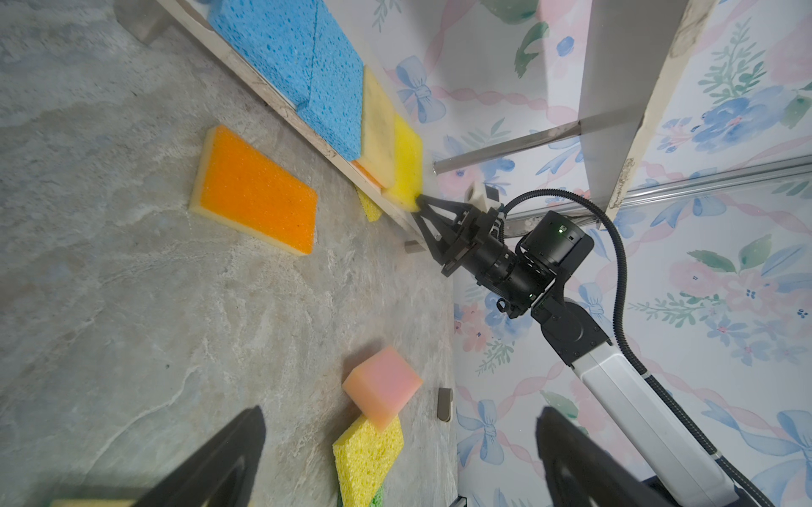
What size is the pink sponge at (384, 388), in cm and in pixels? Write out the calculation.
Actual size ≈ 7.1 cm
Edge pixels: (361, 363), (402, 407)
Size in the image = sqrt((402 - 361)^2 + (407 - 363)^2) = 60 px
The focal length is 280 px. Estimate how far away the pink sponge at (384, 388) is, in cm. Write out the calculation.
Depth = focal length * actual size / size in the image = 280 * 7.1 / 60 = 33.1 cm
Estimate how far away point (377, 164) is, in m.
0.32
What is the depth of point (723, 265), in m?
0.67
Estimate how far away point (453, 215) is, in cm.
43.5
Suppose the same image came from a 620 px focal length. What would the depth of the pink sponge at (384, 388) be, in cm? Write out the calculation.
Depth = focal length * actual size / size in the image = 620 * 7.1 / 60 = 73.4 cm
